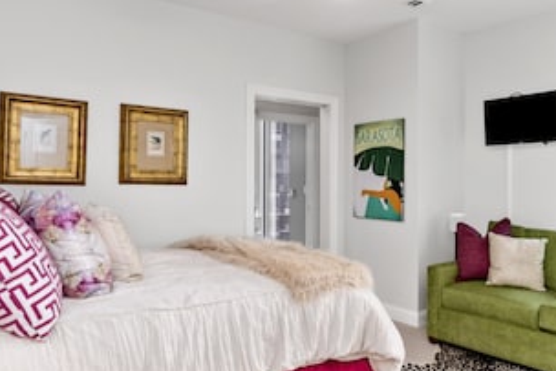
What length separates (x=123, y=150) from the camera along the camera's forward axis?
381 centimetres

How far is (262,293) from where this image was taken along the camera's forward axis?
2.29 m

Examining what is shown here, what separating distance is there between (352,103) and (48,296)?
350cm

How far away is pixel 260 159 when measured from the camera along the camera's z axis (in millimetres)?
5863

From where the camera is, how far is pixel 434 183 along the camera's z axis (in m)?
4.21

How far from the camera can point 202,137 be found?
4155mm

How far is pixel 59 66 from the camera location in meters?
3.62

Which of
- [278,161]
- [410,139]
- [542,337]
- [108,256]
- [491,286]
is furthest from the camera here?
[278,161]

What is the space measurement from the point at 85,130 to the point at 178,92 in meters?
0.74

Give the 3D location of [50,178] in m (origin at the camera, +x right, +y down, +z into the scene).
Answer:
(-1.45, -0.05, 3.56)

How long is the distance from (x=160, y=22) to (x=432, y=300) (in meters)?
2.92

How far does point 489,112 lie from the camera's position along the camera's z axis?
4.18m

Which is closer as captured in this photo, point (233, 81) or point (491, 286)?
point (491, 286)

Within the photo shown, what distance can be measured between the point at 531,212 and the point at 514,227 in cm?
23

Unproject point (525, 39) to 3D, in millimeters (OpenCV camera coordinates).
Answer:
(2059, -1212, 3941)

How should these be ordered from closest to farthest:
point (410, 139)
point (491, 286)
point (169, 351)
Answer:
point (169, 351)
point (491, 286)
point (410, 139)

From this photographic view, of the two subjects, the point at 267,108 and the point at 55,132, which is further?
the point at 267,108

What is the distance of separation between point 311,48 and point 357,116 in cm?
75

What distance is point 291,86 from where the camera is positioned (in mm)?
4601

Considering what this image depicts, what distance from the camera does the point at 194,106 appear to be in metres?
4.12

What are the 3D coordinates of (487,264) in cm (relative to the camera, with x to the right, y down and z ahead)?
(159, 59, 363)

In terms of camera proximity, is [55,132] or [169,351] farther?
[55,132]

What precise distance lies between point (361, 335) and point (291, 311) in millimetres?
405
